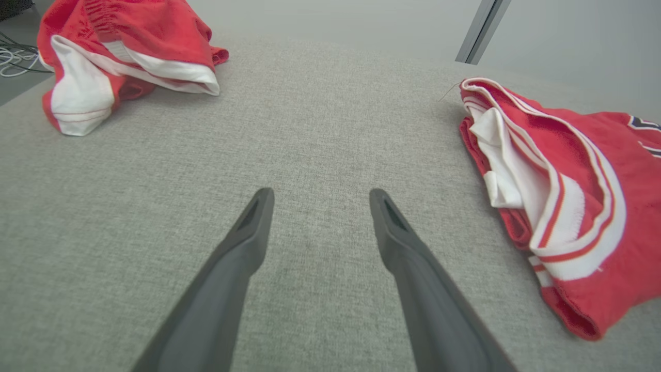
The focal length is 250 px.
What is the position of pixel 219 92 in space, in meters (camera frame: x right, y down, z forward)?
(-0.100, -0.078, 0.229)

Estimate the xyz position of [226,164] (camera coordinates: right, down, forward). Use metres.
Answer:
(-0.070, -0.009, 0.172)

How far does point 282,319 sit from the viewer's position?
4.68 inches

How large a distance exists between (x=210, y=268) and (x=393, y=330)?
95 millimetres

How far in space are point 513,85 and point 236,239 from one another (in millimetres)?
372

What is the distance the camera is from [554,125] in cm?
18.2

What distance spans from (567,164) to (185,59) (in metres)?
0.278

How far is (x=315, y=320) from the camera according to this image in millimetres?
120

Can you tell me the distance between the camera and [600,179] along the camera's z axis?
15.0 centimetres

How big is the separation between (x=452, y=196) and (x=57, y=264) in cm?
23.2

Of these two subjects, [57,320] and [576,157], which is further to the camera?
[576,157]

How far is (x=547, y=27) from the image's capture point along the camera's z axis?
581 millimetres

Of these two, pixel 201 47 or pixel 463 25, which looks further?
pixel 463 25

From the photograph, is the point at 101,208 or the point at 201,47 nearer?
the point at 101,208

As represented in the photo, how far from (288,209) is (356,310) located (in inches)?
2.64

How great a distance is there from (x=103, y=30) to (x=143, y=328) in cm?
18.8

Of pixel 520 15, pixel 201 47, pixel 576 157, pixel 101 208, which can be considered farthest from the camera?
pixel 520 15

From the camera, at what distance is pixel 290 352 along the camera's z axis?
0.367 ft

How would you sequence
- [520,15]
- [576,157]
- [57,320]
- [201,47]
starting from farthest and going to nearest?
[520,15], [201,47], [576,157], [57,320]

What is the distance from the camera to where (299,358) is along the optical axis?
0.111 meters

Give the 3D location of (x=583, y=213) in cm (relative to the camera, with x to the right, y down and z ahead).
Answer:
(14.1, 1.9, 13.6)

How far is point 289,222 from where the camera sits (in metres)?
0.149

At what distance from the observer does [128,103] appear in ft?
0.688
